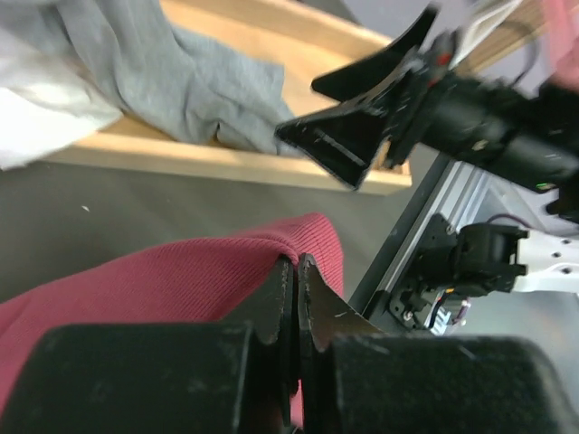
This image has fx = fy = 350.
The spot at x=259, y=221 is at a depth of 17.0 inches.
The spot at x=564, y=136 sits 8.6 inches from the camera.
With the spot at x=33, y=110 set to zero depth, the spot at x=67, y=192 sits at 2.2 inches.
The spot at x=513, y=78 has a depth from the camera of 22.7 inches.
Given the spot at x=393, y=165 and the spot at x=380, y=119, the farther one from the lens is the spot at x=393, y=165.
